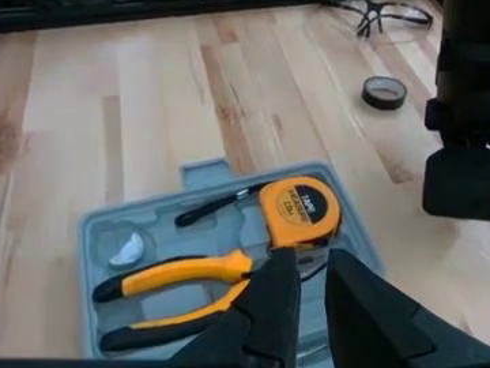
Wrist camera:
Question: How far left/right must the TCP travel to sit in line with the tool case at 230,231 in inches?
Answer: Probably 2.0 inches left.

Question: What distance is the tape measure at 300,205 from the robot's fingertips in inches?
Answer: The gap is 9.3 inches.

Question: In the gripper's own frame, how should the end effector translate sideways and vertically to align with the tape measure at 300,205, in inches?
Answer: Go 0.1 inches right and 2.7 inches down.

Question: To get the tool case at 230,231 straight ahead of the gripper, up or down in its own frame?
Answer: Move down.

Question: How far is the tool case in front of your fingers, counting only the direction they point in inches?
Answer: Around 8.6 inches forward.

